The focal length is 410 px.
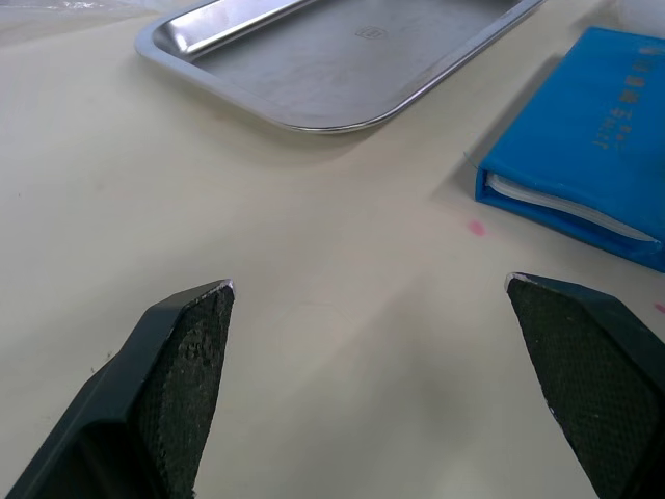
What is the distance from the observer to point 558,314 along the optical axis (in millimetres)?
82

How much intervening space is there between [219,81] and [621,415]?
0.245 m

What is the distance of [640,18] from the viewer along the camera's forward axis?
0.295 meters

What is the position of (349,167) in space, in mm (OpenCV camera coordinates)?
(8, -40, 202)

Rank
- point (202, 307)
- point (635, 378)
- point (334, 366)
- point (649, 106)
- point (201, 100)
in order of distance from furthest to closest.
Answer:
point (201, 100), point (649, 106), point (334, 366), point (202, 307), point (635, 378)

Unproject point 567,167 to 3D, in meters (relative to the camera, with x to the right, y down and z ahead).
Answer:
(0.101, -0.035, 0.177)

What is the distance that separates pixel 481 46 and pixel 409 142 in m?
0.113

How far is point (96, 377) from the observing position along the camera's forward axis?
61 millimetres

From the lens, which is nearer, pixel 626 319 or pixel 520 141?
pixel 626 319

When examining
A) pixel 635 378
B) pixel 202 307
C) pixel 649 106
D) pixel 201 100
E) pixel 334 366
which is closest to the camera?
pixel 635 378

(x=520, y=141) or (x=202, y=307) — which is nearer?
(x=202, y=307)

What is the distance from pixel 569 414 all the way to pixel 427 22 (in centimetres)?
31.0

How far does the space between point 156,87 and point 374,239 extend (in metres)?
0.190

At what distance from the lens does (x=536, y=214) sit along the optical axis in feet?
0.584

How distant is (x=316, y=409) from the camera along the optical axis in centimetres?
13.0

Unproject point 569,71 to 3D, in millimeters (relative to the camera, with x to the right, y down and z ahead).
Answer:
(134, -101, 231)

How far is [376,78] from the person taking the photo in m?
0.256

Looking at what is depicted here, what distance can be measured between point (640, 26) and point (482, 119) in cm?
17.5

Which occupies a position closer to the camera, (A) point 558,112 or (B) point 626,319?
(B) point 626,319

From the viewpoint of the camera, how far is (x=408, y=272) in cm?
16.3

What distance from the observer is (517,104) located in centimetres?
23.4

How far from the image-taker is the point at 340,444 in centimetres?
12.2
